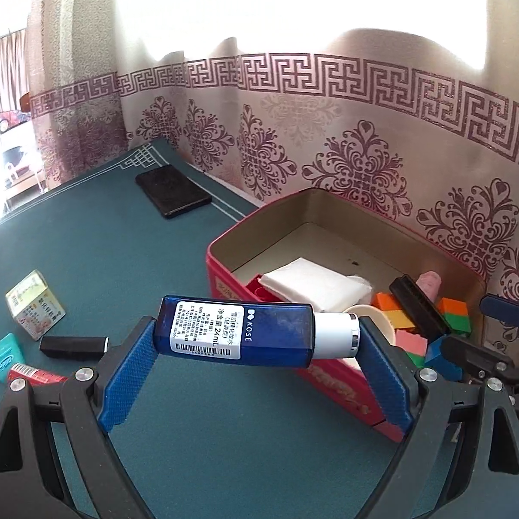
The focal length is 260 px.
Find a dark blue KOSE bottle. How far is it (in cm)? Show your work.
Position in the image: (254, 333)
Endpoints: (254, 365), (258, 302)
Size in pixels = √((258 - 254)² + (365 - 302)²) = 63 px
Actual size ≈ 2.6 cm
Depth = focal length · actual size / size in pixels = 260 · 2.6 / 63 = 10.7 cm
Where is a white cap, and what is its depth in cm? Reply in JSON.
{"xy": [338, 332], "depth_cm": 10.0}
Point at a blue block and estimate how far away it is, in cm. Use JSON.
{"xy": [435, 361], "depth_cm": 15.2}
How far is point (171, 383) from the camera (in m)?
0.188
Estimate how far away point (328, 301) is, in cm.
18.3
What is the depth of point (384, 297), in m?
0.215
